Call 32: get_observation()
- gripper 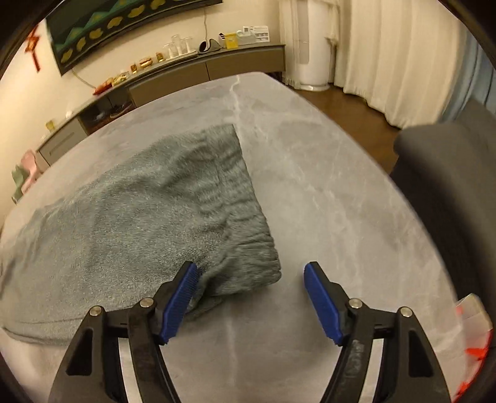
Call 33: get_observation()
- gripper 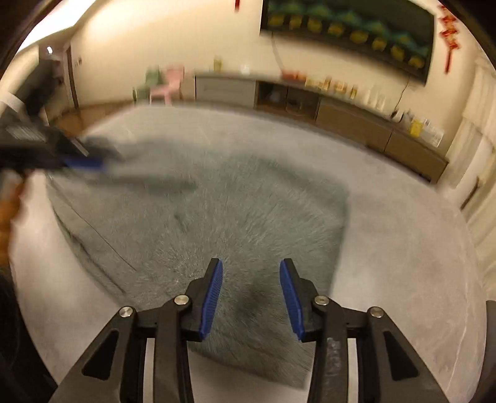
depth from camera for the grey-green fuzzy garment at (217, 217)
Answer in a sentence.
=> From the viewpoint of this photo, the grey-green fuzzy garment at (217, 217) is 25.6 cm away.
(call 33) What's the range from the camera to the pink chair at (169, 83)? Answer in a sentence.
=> Measured from the camera, the pink chair at (169, 83) is 156.8 cm away.
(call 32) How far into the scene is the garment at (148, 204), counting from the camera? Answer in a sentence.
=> Along the camera's viewing axis, the garment at (148, 204) is 14.3 cm out.
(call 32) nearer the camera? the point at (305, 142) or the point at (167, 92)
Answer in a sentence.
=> Weighing the point at (305, 142) against the point at (167, 92) for camera distance, the nearer is the point at (305, 142).
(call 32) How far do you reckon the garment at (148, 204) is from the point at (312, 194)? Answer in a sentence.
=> The straight-line distance between the garment at (148, 204) and the point at (312, 194) is 13.2 cm.
